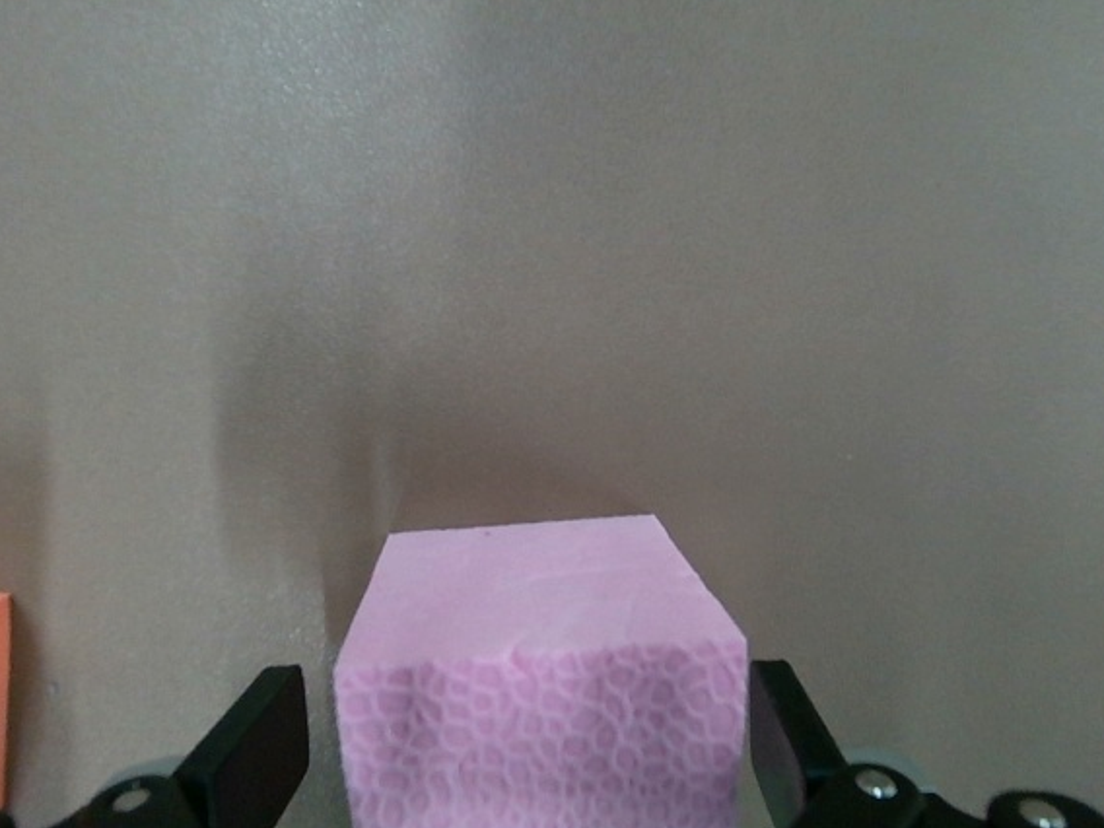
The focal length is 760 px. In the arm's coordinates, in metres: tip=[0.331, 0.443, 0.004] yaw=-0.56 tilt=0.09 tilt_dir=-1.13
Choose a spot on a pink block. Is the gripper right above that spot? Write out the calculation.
Pink block: at (541, 679)
Where the gripper would land: (528, 675)
Error right in the picture: about 0.001 m
Error up in the picture: about 0.028 m
Picture right, in the arm's axes = (cos(yaw), sin(yaw)) = (cos(-0.56), sin(-0.56)) = (0.847, -0.531)
Picture up, in the arm's axes = (-sin(yaw), cos(yaw)) = (0.531, 0.847)
Move = error right * picture right + error up * picture up = 0.001 * (0.847, -0.531) + 0.028 * (0.531, 0.847) = (0.016, 0.023) m
Target = tip + move = (0.331, 0.443) + (0.016, 0.023) = (0.347, 0.466) m
Distance to move = sqrt(0.016^2 + 0.023^2) = 0.028 m
Lined up (within 0.02 m)? 0.028 >= 0.02, so no
